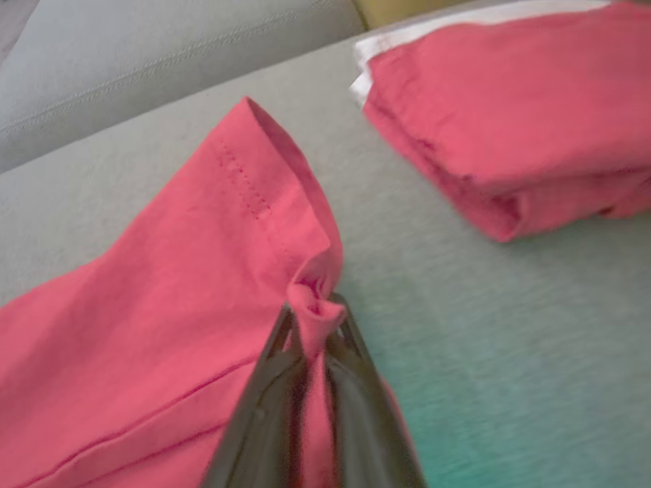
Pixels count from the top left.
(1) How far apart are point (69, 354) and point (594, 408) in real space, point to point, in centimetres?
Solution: around 18.0 cm
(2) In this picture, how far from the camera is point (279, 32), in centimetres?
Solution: around 45.6 cm
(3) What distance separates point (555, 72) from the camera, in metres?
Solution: around 0.153 m
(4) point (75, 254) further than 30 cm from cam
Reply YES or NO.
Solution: NO
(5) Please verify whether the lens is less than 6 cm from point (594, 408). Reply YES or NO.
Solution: NO
